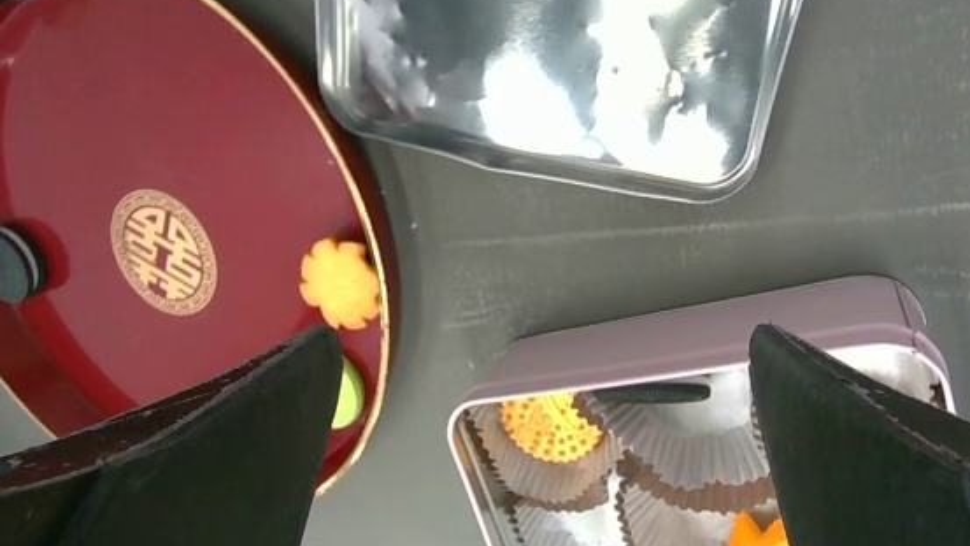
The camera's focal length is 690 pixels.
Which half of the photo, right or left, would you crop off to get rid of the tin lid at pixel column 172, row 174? Left
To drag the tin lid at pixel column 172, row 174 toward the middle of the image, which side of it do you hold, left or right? Right
